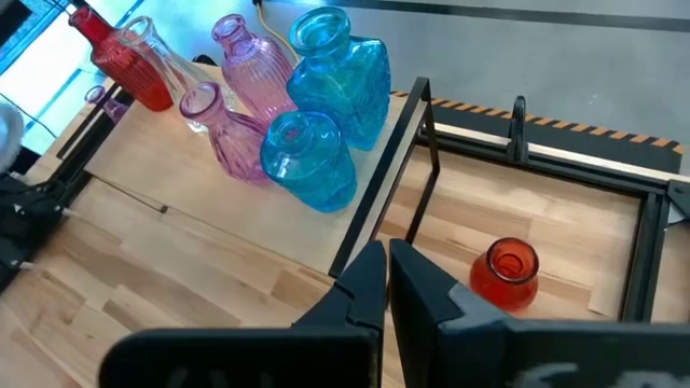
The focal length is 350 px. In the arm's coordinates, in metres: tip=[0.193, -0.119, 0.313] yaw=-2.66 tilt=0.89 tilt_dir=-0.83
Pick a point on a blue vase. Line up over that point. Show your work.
Blue vase: at (339, 82)
Spot straight below the gripper: (452, 344)
Gap right in the image ≈ -0.047 m
Gap up in the image ≈ 0.165 m
Image right, in the arm's axes = (cos(yaw), sin(yaw)) = (cos(-2.66), sin(-2.66)) = (-0.886, -0.463)
Image up, in the arm's axes = (-sin(yaw), cos(yaw)) = (0.463, -0.886)
Move = gap right × image right + gap up × image up = -0.047 × (-0.886, -0.463) + 0.165 × (0.463, -0.886) = (0.118, -0.124) m
Target = tip + move = (0.193, -0.119) + (0.118, -0.124) = (0.311, -0.243) m
Distance to move = √(0.118² + (-0.124)²) = 0.171 m
Lined up already (within 0.02 m)? 0.171 ≥ 0.02, so no
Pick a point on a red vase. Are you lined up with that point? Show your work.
Red vase: at (504, 280)
Spot straight below the gripper: (452, 344)
Gap right in the image ≈ 0.056 m
Gap up in the image ≈ 0.044 m
Image right, in the arm's axes = (cos(yaw), sin(yaw)) = (cos(-2.66), sin(-2.66)) = (-0.886, -0.463)
Image up, in the arm's axes = (-sin(yaw), cos(yaw)) = (0.463, -0.886)
Move = gap right × image right + gap up × image up = 0.056 × (-0.886, -0.463) + 0.044 × (0.463, -0.886) = (-0.029, -0.065) m
Target = tip + move = (0.193, -0.119) + (-0.029, -0.065) = (0.164, -0.184) m
Distance to move = √((-0.029)² + (-0.065)²) = 0.071 m
Lined up (within 0.02 m)? 0.071 ≥ 0.02, so no
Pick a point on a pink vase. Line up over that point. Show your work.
Pink vase: at (257, 69)
Spot straight below the gripper: (452, 344)
Gap right in the image ≈ -0.126 m
Gap up in the image ≈ 0.207 m
Image right, in the arm's axes = (cos(yaw), sin(yaw)) = (cos(-2.66), sin(-2.66)) = (-0.886, -0.463)
Image up, in the arm's axes = (-sin(yaw), cos(yaw)) = (0.463, -0.886)
Move = gap right × image right + gap up × image up = -0.126 × (-0.886, -0.463) + 0.207 × (0.463, -0.886) = (0.207, -0.125) m
Target = tip + move = (0.193, -0.119) + (0.207, -0.125) = (0.400, -0.244) m
Distance to move = √(0.207² + (-0.125)²) = 0.242 m
Lined up already (within 0.02 m)? 0.242 ≥ 0.02, so no
